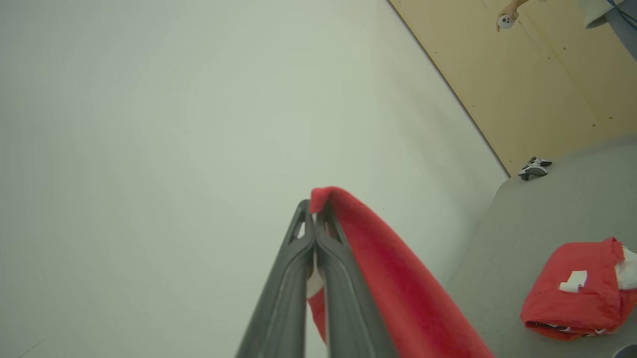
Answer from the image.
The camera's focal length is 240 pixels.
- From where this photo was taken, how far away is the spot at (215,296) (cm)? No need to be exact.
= 64
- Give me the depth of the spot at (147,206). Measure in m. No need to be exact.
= 0.63
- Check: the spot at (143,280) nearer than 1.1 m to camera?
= yes
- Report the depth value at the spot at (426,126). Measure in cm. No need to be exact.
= 148
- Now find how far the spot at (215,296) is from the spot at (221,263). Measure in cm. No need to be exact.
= 9
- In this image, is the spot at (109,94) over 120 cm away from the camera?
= no
